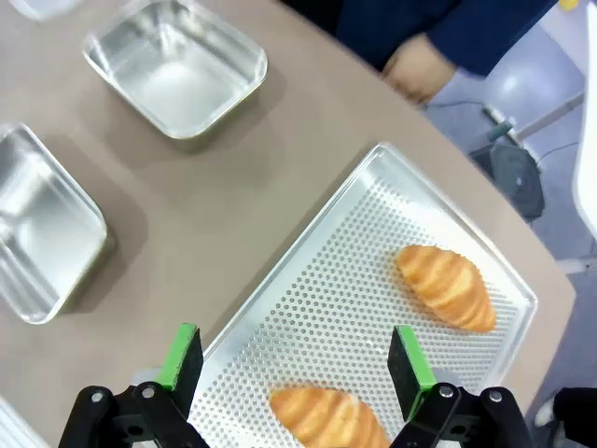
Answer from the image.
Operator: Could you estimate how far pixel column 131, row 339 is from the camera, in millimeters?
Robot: Around 289 millimetres.
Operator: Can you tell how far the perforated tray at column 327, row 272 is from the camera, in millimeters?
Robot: Around 334 millimetres.
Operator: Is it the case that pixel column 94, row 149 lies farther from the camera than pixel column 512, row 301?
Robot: No.
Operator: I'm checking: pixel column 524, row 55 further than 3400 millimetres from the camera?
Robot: No.
